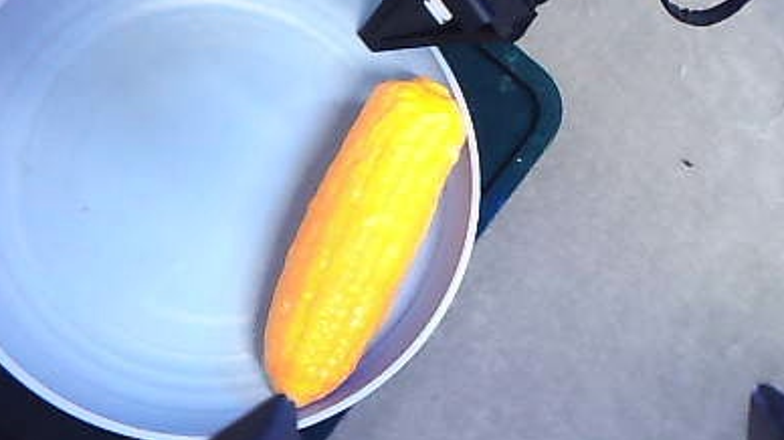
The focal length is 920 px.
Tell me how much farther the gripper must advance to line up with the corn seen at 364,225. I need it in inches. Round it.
9 inches

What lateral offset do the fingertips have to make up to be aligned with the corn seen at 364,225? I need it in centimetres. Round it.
left 6 centimetres

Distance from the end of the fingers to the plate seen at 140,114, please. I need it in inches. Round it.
12 inches

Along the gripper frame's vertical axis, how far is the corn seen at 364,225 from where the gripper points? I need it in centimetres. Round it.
down 6 centimetres

